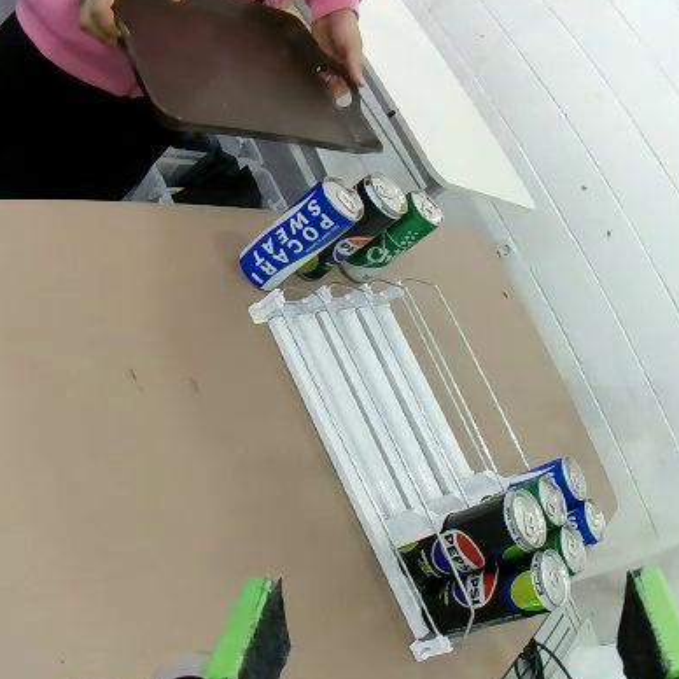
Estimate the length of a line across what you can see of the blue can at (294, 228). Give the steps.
True size ≈ 4.6 cm
Endpoints: (283, 215), (316, 252)
Size in the image = √((316 − 283)² + (252 − 215)²) = 50 px
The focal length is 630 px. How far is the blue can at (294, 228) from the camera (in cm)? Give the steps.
Depth = focal length × true size / size in the image = 630 × 4.6 / 50 = 58.0 cm
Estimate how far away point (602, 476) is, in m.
1.09
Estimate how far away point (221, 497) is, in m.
0.49
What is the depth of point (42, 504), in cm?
37.8
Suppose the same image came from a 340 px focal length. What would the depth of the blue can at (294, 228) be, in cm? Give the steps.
Depth = focal length × true size / size in the image = 340 × 4.6 / 50 = 31.3 cm
